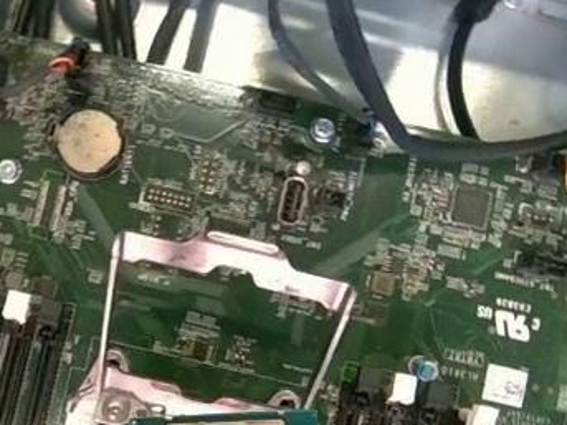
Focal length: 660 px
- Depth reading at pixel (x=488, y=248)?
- 21.9 cm, roughly.
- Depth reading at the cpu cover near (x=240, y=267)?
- It's 20.6 cm away.
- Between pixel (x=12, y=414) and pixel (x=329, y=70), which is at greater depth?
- My answer is pixel (x=329, y=70).
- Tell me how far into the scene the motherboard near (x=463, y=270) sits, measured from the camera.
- It's roughly 21.7 cm from the lens.
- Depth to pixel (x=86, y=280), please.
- Depth: 20.0 cm.
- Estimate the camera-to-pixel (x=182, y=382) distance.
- Depth: 20.0 cm.
